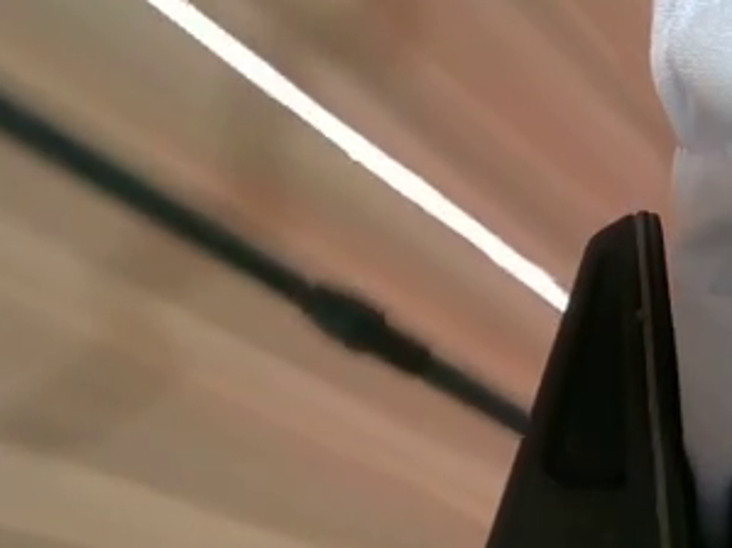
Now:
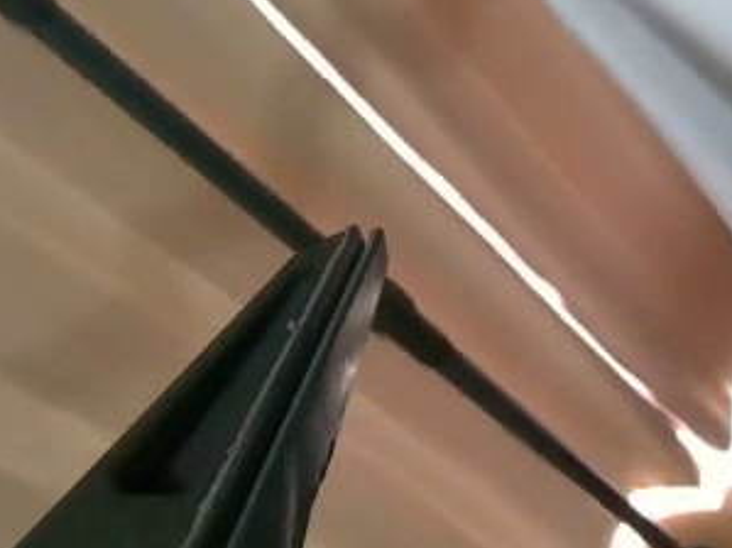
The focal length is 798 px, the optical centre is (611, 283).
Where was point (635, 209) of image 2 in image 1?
[611, 180]
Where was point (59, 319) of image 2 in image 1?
[43, 371]
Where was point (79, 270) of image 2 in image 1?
[54, 320]
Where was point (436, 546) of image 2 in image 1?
[460, 540]
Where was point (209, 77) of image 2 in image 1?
[154, 106]
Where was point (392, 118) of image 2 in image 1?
[349, 123]
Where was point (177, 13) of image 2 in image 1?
[110, 46]
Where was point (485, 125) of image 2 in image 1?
[446, 117]
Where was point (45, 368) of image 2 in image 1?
[37, 421]
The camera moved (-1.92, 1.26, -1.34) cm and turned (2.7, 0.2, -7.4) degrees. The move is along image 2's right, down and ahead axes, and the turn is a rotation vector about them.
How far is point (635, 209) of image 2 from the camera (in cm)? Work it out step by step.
Same point in image 1: (611, 180)
Lens distortion: small
With the camera's turn undone = (611, 180) rotated by (-2.7, -0.2, 7.4) degrees = (619, 219)
Shift in x = 619 - 635 = -16 px
Pixels from centre = 619 - 611 = 8 px
Depth = (focal length × move right - pixels from centre × move ahead) / shift = (798 × (-1.92) - 8 × (-1.34)) / (-16) = (-1532.16 - (-10.72)) / (-16) = -1521.44 / (-16) = 95.1 cm
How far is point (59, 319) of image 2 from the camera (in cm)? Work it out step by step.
Same point in image 1: (43, 371)
Lens distortion: too large to triangulate
Estimated depth ≈ 69.6 cm
